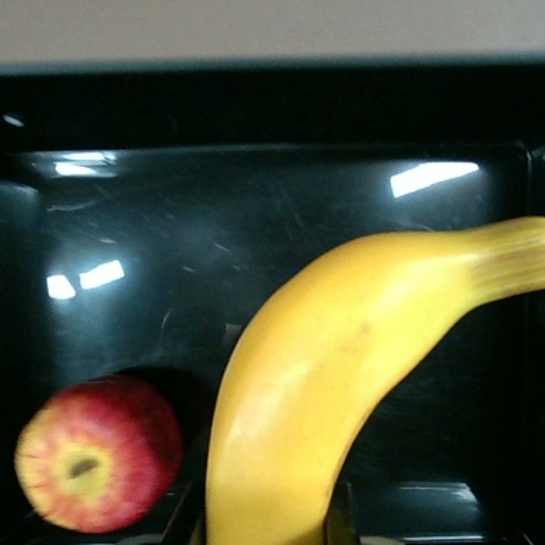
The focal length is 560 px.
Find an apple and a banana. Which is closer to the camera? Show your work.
Apple: at (99, 455), depth ~ 24.0 cm
Banana: at (328, 388), depth ~ 12.8 cm
Depths: 12.8 < 24.0
Answer: banana
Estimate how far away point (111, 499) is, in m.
0.24
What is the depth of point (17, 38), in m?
0.28
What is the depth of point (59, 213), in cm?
29.1
